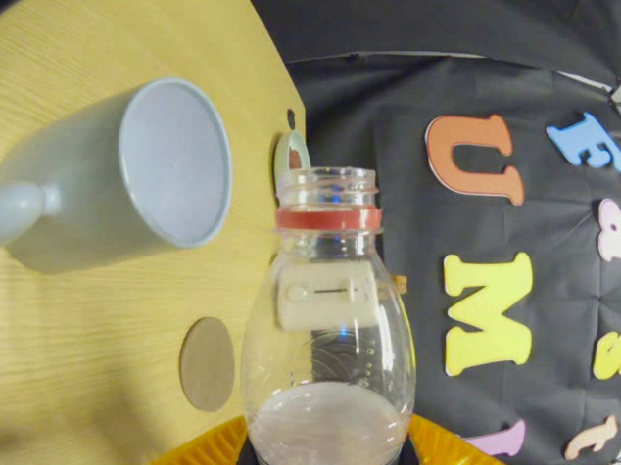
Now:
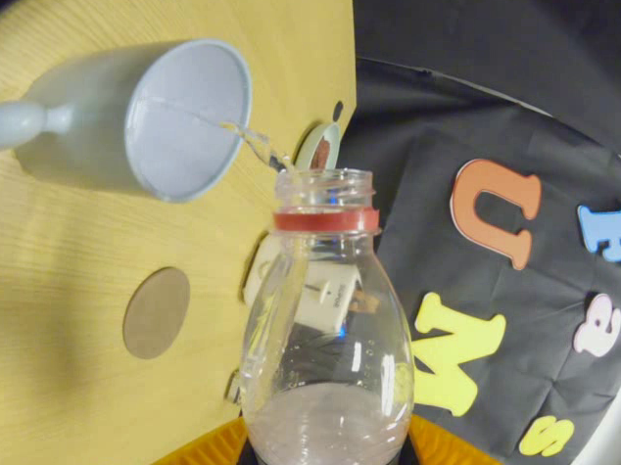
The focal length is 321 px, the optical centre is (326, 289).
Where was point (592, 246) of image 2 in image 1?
[575, 159]
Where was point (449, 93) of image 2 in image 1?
[383, 67]
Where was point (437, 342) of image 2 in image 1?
[473, 299]
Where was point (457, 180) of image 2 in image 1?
[428, 143]
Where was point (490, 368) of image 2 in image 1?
[533, 306]
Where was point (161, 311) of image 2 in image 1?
[215, 360]
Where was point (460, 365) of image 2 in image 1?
[504, 313]
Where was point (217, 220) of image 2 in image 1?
[228, 256]
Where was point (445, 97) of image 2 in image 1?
[381, 72]
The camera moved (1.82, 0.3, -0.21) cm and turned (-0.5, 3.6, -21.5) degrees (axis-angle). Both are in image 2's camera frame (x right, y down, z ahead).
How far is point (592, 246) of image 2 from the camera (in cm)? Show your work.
Same point in image 1: (575, 159)
Lens distortion: too large to triangulate
Depth ~ 86.7 cm
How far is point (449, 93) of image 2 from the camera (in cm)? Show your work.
Same point in image 1: (383, 67)
Lens distortion: too large to triangulate
Depth ~ 82.1 cm
